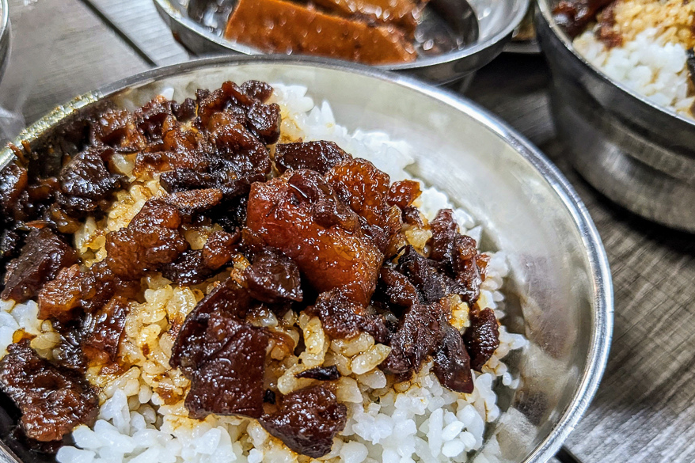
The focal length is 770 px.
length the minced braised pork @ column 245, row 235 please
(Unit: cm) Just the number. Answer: 9.3
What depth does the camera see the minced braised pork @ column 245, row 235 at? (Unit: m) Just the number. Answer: 0.141
